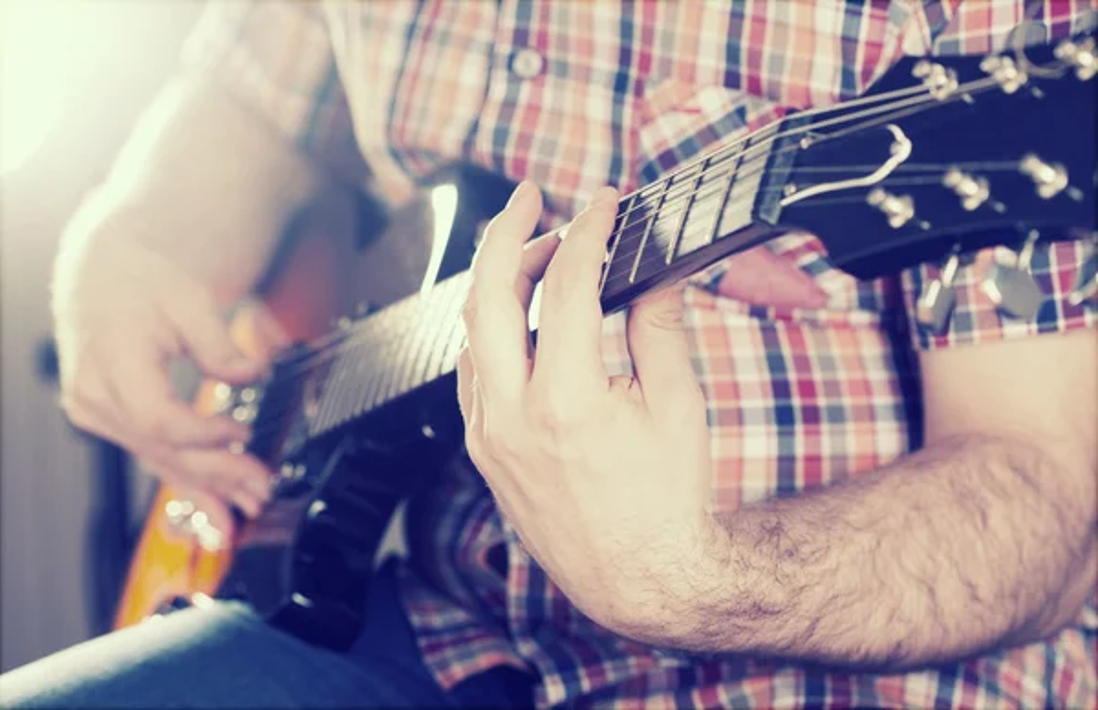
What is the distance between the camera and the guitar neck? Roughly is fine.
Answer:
108 centimetres.
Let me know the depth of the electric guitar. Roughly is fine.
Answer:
108 centimetres.
